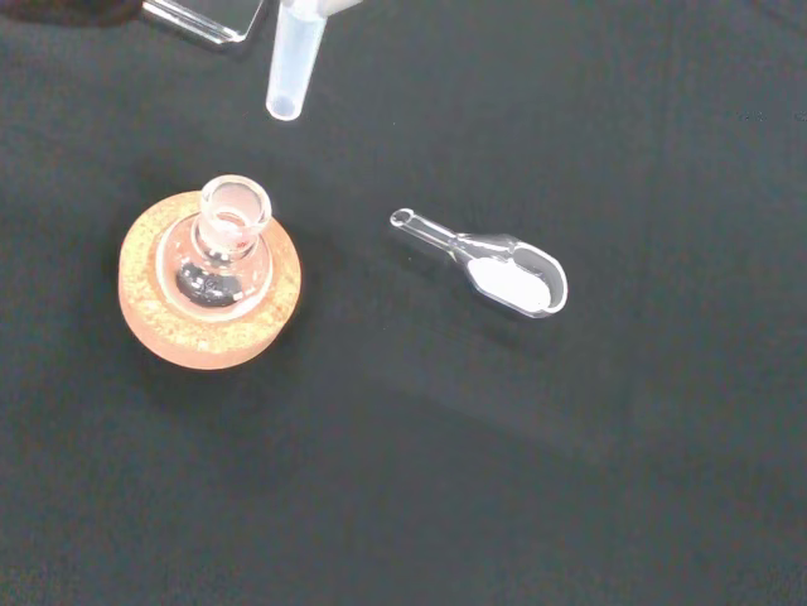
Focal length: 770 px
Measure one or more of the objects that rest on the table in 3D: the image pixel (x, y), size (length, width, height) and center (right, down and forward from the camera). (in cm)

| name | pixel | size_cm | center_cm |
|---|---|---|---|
| glass weighing scoop | [506, 269] | [10.4, 3.2, 2.2] | [4.2, -2.2, 42.2] |

